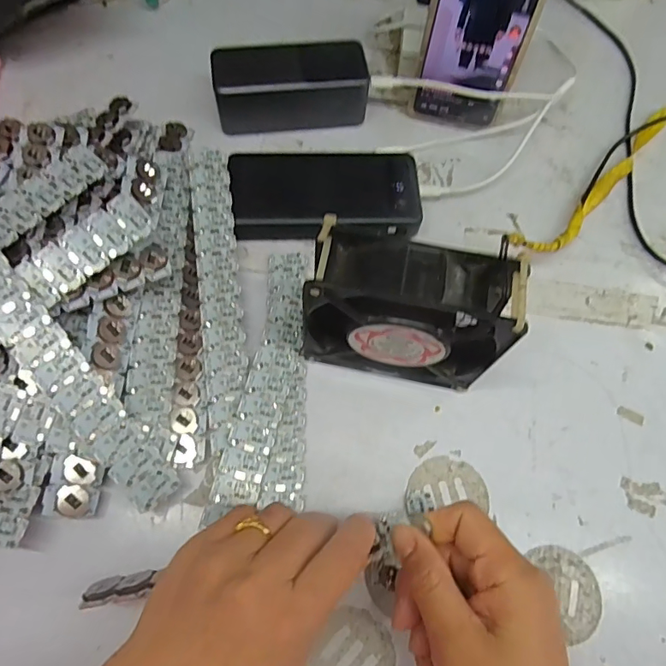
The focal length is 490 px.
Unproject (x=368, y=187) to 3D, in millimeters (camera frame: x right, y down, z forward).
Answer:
(29, -118, 394)

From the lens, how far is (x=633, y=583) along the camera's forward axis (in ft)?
1.02

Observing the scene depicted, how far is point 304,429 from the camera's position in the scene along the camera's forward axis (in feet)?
1.11

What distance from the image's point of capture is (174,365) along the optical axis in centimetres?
33.9

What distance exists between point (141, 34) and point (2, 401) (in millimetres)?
394

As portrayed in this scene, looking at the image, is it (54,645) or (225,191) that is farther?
(225,191)

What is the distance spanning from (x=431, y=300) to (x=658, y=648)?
262 mm

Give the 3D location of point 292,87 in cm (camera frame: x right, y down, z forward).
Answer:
(-3.4, -20.7, 41.0)

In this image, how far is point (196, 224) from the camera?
1.195 ft

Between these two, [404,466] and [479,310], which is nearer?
[479,310]

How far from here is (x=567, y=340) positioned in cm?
37.6

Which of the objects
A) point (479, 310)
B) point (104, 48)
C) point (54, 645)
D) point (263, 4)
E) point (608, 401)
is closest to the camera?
point (479, 310)

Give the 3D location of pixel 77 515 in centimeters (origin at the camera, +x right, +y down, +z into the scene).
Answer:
(-15.5, 11.1, 29.5)

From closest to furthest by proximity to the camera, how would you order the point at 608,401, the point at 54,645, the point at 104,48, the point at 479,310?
1. the point at 479,310
2. the point at 54,645
3. the point at 608,401
4. the point at 104,48

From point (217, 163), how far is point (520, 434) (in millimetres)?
307

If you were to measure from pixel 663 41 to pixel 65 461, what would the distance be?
68.0 cm

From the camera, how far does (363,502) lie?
1.050ft

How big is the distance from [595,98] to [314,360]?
1.279 feet

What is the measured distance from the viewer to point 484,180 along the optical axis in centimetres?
43.3

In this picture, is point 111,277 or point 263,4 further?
point 263,4

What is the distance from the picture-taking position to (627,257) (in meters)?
0.41

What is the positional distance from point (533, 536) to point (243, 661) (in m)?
0.21

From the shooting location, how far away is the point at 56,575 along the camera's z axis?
0.982 ft
